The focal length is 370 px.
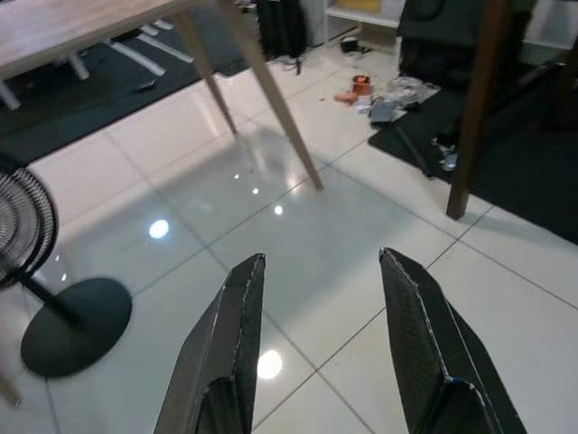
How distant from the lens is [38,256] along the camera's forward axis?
836mm

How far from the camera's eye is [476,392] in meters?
0.06

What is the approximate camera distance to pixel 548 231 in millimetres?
1011

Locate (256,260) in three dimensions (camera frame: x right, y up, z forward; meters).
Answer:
(-0.011, -0.014, 0.108)

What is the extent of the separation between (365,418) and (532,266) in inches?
22.73

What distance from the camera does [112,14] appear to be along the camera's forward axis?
72.5 cm

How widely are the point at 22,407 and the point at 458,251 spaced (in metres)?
1.22

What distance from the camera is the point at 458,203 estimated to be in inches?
41.42

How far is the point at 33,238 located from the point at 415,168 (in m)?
1.15

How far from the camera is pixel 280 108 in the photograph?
41.93 inches

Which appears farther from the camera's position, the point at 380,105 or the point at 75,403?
the point at 380,105

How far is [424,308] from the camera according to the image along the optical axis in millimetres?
80

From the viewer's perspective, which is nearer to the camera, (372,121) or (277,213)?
(277,213)

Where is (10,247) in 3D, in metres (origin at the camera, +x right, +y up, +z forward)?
(-0.627, -0.075, 0.815)

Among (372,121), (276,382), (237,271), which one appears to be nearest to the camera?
(237,271)

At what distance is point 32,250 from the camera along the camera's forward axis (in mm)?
829
